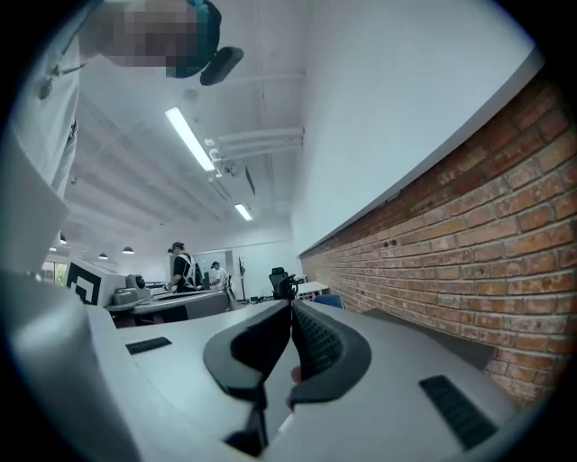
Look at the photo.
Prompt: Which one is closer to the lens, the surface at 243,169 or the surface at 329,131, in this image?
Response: The surface at 329,131.

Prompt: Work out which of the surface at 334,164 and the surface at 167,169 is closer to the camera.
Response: The surface at 334,164.

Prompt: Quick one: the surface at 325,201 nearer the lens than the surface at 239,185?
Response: Yep.

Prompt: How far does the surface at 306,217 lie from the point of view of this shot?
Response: ~2.35 meters.

